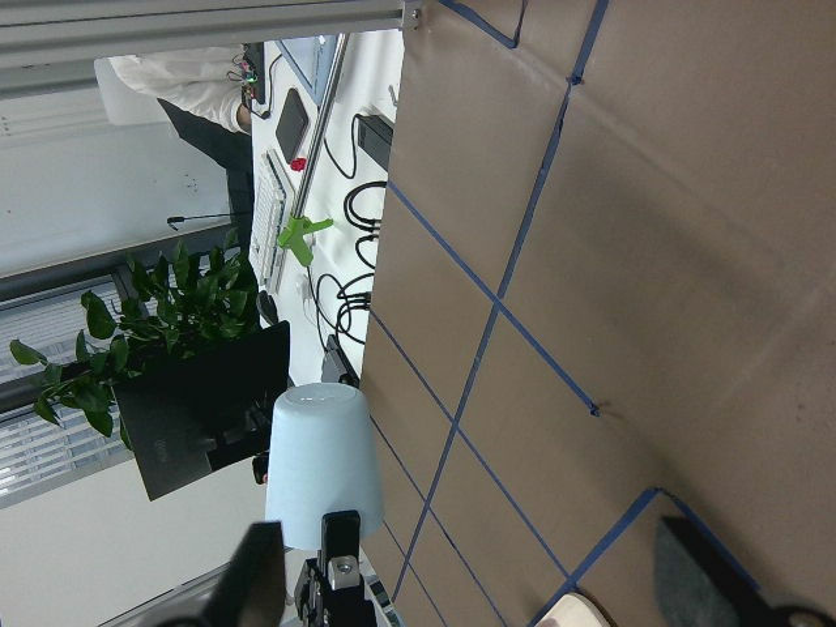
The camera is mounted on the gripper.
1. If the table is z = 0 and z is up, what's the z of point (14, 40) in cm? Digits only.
36.1
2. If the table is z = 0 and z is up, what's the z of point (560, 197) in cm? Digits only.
0.0
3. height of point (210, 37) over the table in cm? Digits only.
21.9
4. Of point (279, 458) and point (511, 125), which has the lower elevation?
point (511, 125)
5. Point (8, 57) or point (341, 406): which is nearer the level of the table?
point (341, 406)
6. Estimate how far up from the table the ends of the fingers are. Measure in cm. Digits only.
31.3
